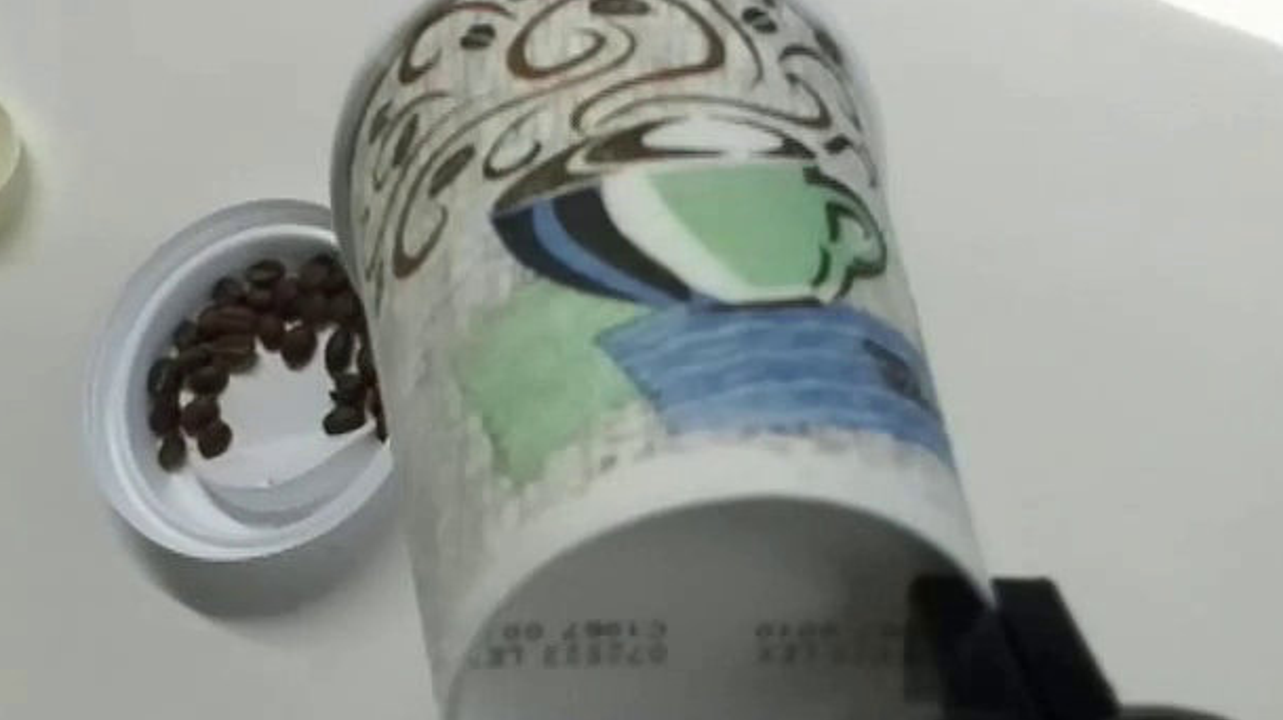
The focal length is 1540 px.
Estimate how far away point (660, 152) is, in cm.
18.6
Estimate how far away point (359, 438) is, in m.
0.385
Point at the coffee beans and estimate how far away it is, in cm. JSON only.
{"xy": [228, 327], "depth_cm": 40.0}
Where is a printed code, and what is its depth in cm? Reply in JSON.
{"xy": [576, 641], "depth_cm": 16.4}
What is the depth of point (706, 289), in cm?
17.0
